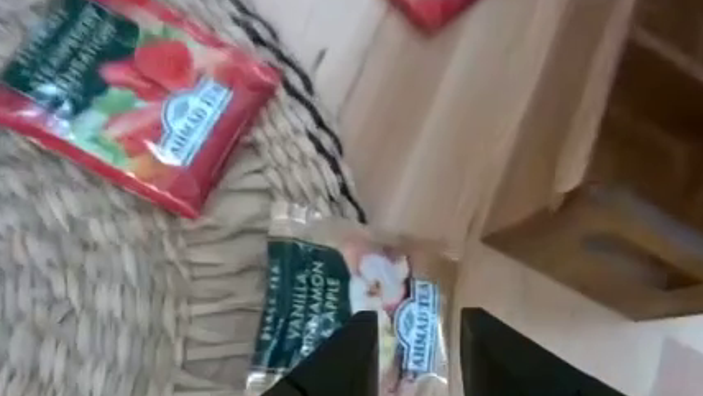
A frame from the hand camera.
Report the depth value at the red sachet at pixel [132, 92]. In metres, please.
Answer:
0.178 m
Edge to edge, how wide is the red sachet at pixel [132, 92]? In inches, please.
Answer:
2.9 in
